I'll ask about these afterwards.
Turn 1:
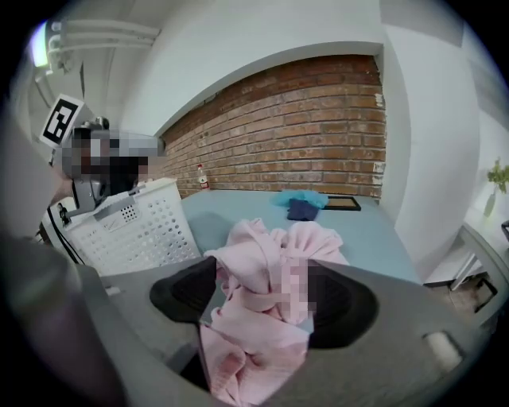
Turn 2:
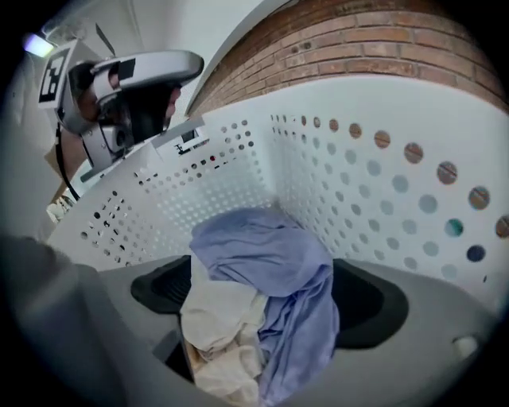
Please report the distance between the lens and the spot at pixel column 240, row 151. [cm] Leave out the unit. 18.0
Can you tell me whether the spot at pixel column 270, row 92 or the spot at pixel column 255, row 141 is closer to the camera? spot at pixel column 255, row 141
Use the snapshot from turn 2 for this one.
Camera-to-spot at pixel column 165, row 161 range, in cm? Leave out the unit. 14.6
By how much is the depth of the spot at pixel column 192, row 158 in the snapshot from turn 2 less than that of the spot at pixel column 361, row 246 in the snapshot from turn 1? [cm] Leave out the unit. 8.4
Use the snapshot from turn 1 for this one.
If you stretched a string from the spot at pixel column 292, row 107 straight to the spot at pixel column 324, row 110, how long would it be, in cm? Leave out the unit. 15.0
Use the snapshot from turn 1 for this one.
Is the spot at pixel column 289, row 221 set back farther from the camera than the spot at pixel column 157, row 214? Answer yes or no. yes
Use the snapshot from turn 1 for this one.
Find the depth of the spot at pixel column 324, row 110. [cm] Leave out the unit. 43.7
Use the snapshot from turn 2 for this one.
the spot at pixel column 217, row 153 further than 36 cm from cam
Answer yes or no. no
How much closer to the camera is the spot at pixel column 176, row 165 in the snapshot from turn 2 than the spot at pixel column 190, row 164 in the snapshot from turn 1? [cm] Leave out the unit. 87.1
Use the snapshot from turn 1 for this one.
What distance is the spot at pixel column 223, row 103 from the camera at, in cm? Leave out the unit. 64.8
